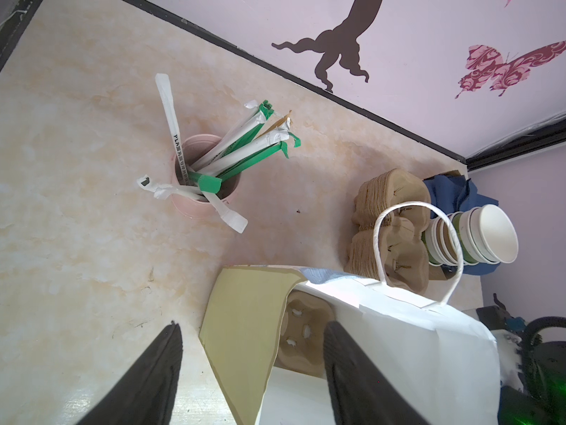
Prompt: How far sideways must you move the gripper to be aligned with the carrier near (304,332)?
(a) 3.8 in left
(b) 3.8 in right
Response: (b)

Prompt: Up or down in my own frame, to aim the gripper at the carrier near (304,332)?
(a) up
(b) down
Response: (b)

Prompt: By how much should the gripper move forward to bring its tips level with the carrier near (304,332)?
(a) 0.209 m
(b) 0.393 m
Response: (a)

